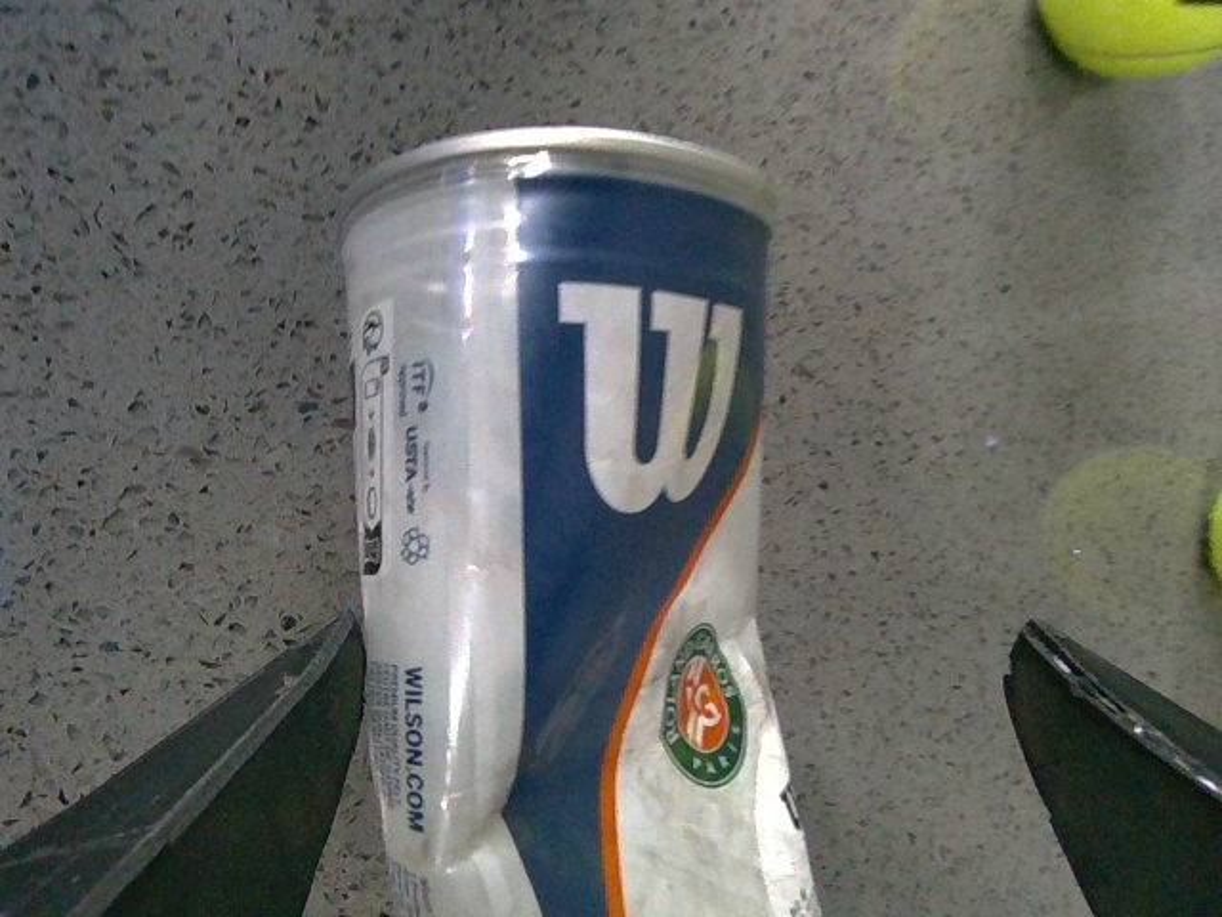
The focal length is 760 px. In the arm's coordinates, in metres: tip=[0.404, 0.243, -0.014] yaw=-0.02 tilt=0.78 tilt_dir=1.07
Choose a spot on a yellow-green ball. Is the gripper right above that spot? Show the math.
Yellow-green ball: at (1121, 39)
Spot straight below the gripper: (671, 638)
Gap right in the picture ≈ 0.154 m
Gap up in the picture ≈ 0.158 m
Picture right, in the arm's axes = (cos(yaw), sin(yaw)) = (cos(-0.02), sin(-0.02)) = (1.000, -0.020)
Picture up, in the arm's axes = (-sin(yaw), cos(yaw)) = (0.020, 1.000)
Move = gap right × picture right + gap up × picture up = 0.154 × (1.000, -0.020) + 0.158 × (0.020, 1.000) = (0.157, 0.155) m
Target = tip + move = (0.404, 0.243) + (0.157, 0.155) = (0.561, 0.398) m
Length of the move = √(0.157² + 0.155²) = 0.221 m
Lined up (within 0.02 m)? 0.221 ≥ 0.02, so no
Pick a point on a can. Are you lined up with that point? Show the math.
Can: at (558, 281)
Spot straight below the gripper: (671, 638)
Gap right in the picture ≈ -0.023 m
Gap up in the picture ≈ 0.041 m
Picture right, in the arm's axes = (cos(yaw), sin(yaw)) = (cos(-0.02), sin(-0.02)) = (1.000, -0.020)
Picture up, in the arm's axes = (-sin(yaw), cos(yaw)) = (0.020, 1.000)
Move = gap right × picture right + gap up × picture up = -0.023 × (1.000, -0.020) + 0.041 × (0.020, 1.000) = (-0.022, 0.041) m
Target = tip + move = (0.404, 0.243) + (-0.022, 0.041) = (0.382, 0.284) m
Length of the move = √((-0.022)² + 0.041²) = 0.047 m
Lined up (within 0.02 m)? 0.047 ≥ 0.02, so no
